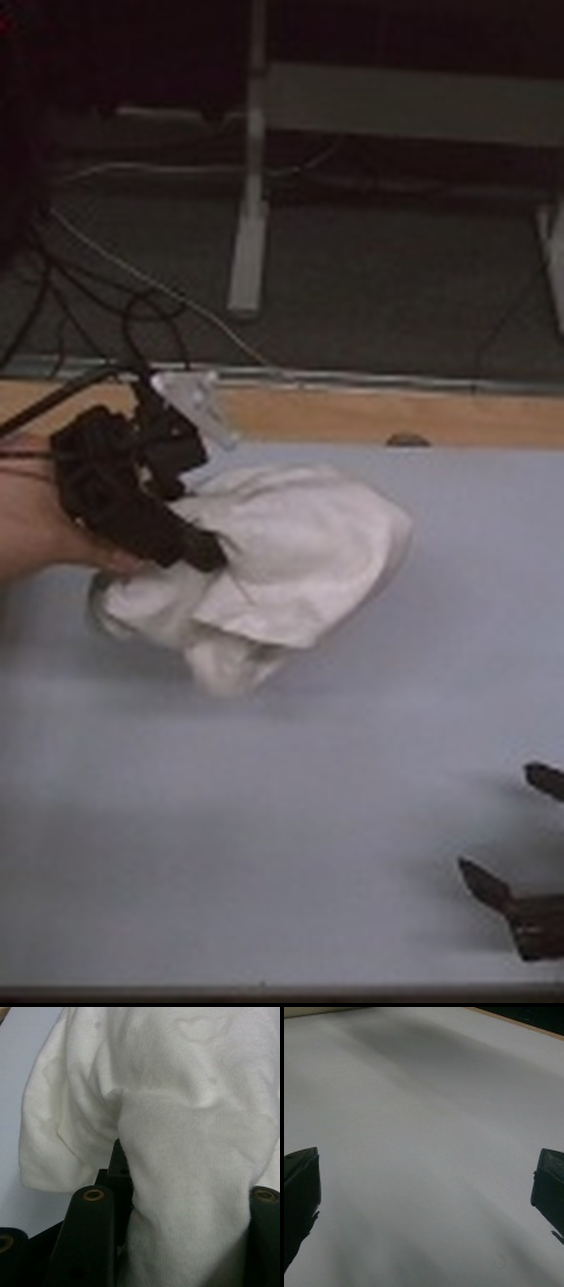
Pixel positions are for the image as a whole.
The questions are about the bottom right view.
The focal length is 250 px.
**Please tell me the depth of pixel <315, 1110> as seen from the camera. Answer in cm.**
22 cm

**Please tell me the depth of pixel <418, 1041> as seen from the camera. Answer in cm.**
36 cm

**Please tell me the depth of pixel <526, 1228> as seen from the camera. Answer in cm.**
16 cm

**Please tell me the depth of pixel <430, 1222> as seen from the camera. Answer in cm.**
15 cm

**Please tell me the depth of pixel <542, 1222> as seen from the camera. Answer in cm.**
16 cm

